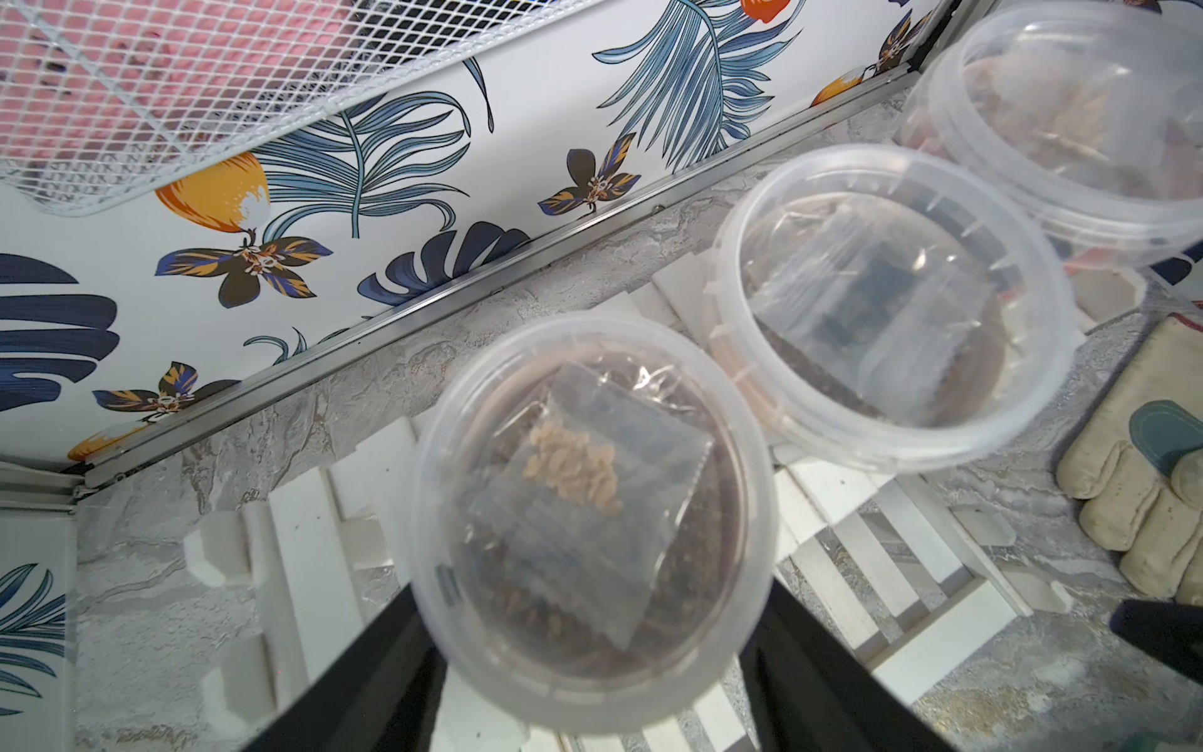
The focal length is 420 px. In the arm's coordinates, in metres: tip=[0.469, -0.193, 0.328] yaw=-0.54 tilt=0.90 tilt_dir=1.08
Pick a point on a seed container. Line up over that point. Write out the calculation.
Seed container: pixel (591, 514)
Going straight down, the gripper lands at: (615, 568)
Offset right in the image ≈ 0.001 m
Offset up in the image ≈ 0.014 m
Image right, in the arm's axes = (cos(yaw), sin(yaw)) = (cos(-0.54), sin(-0.54)) = (0.858, -0.514)
Image up, in the arm's axes = (-sin(yaw), cos(yaw)) = (0.514, 0.858)
Move = offset right · image right + offset up · image up = 0.001 · (0.858, -0.514) + 0.014 · (0.514, 0.858) = (0.008, 0.011) m
New position = tip + move = (0.469, -0.193) + (0.008, 0.011) = (0.477, -0.182) m
Length of the move = √(0.008² + 0.011²) = 0.014 m
Lined up to begin with (within 0.02 m)? 0.014 < 0.02, so yes
